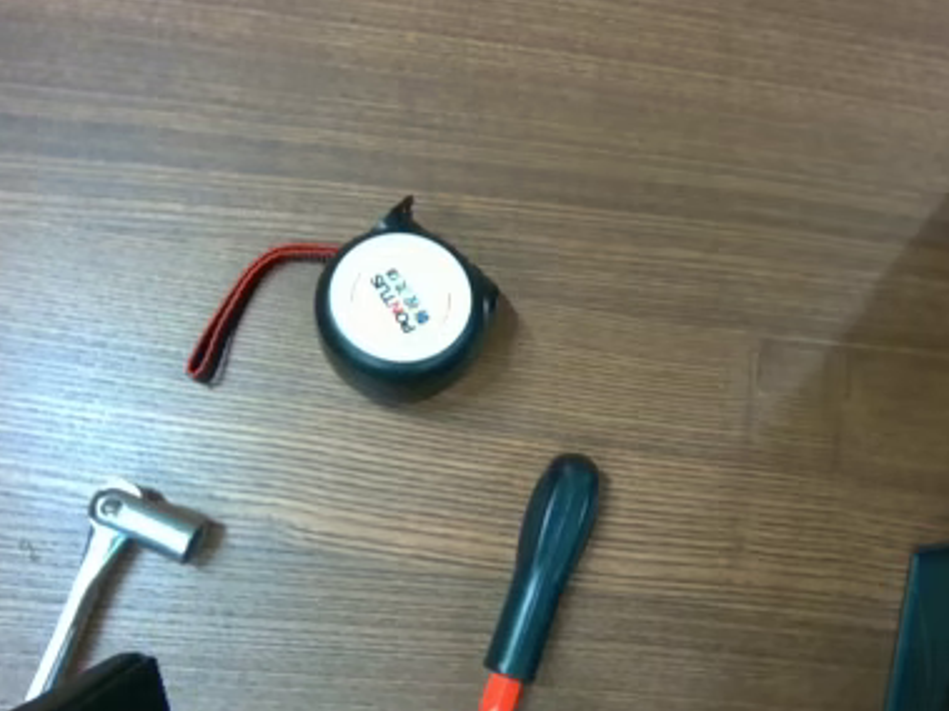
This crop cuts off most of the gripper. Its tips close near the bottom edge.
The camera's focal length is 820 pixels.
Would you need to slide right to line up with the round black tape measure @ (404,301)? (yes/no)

No.

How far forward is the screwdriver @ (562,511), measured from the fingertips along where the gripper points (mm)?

154 millimeters in the pointing direction.

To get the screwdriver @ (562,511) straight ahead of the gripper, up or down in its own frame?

It's down.

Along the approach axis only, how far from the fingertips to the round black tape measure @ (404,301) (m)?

0.174 meters along the approach axis.

